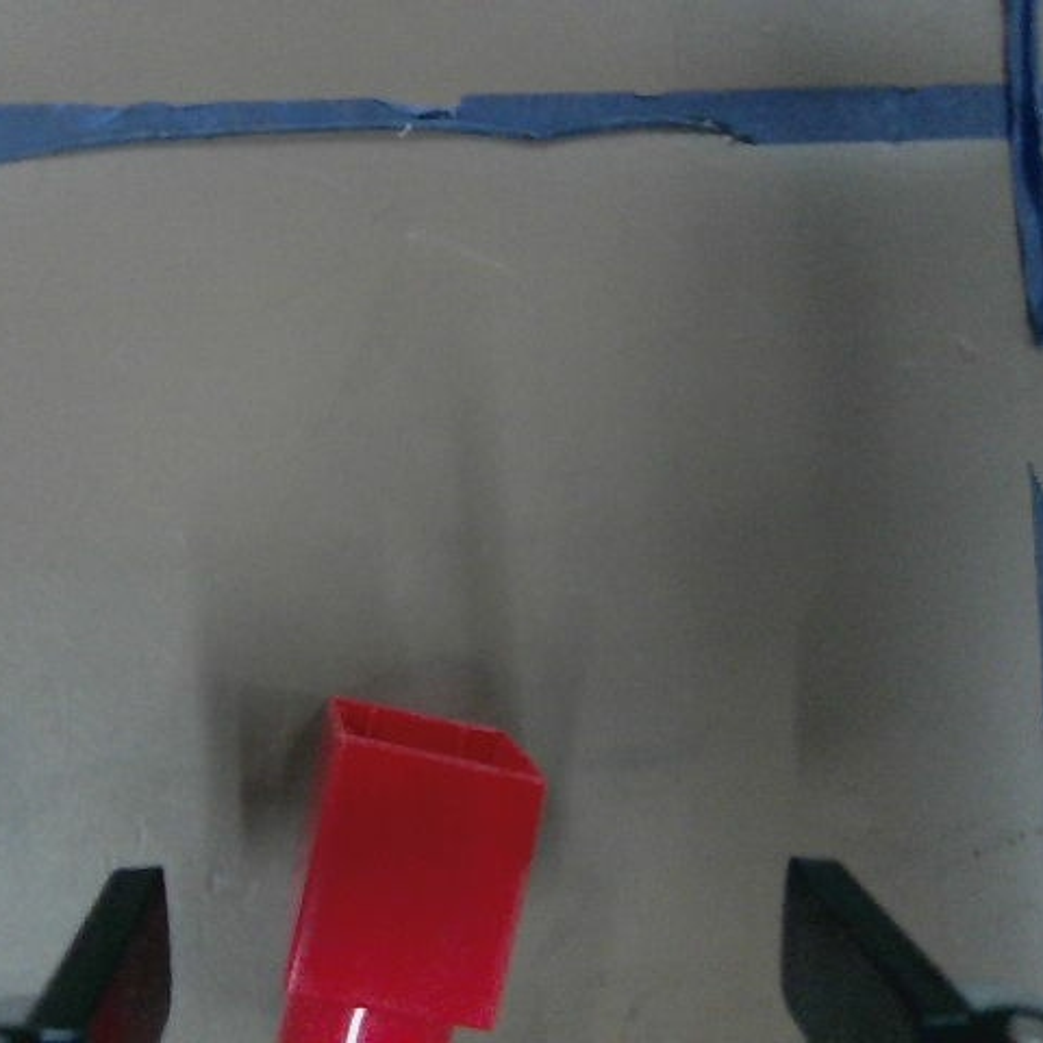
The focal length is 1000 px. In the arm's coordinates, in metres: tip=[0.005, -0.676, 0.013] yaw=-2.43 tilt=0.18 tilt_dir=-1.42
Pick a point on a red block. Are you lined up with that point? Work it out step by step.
Red block: pixel (431, 802)
Where the gripper would land: (472, 892)
Offset right in the picture: about -0.008 m
Offset up in the picture: about 0.019 m
Picture right, in the arm's axes = (cos(yaw), sin(yaw)) = (cos(-2.43), sin(-2.43)) = (-0.757, -0.653)
Picture up, in the arm's axes = (-sin(yaw), cos(yaw)) = (0.653, -0.757)
Move = offset right * picture right + offset up * picture up = -0.008 * (-0.757, -0.653) + 0.019 * (0.653, -0.757) = (0.018, -0.009) m
Goal = tip + move = (0.005, -0.676) + (0.018, -0.009) = (0.023, -0.685) m
Length of the move = sqrt(0.018^2 + (-0.009)^2) = 0.02012 m
Lined up (within 0.02 m)? 0.02012 >= 0.02, so no
